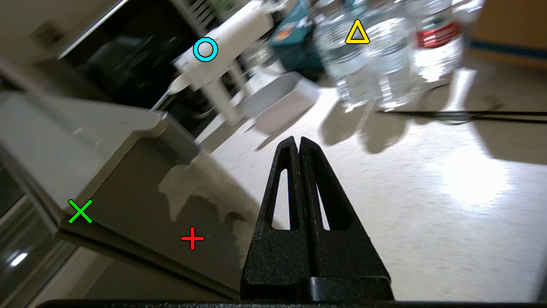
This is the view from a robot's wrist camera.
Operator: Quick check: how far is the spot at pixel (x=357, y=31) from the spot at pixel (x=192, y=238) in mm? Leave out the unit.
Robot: 404
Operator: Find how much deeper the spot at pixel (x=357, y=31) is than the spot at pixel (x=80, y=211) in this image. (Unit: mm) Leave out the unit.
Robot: 318
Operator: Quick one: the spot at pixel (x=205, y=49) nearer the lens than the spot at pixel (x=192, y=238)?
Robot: no
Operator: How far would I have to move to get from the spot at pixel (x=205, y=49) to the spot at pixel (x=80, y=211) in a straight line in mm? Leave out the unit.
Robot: 527
